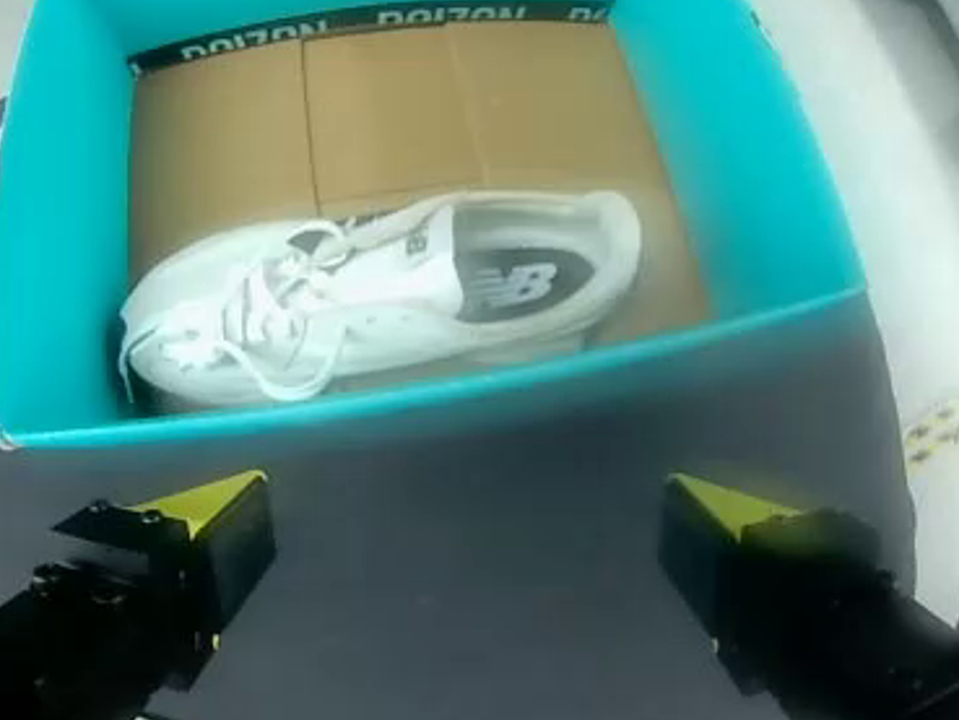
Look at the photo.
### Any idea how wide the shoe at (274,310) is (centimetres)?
7.1 cm.

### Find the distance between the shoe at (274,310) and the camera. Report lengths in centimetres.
25.3 cm.

